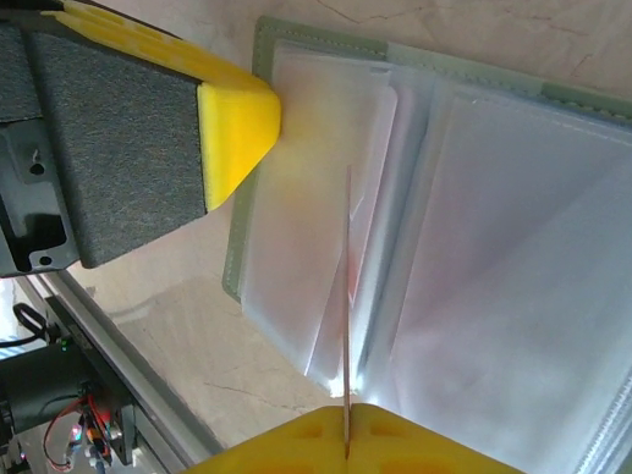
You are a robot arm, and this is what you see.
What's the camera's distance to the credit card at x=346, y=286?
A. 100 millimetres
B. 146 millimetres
B.
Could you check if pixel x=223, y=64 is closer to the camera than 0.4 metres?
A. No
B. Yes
B.
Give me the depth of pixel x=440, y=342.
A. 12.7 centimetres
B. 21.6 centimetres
A.
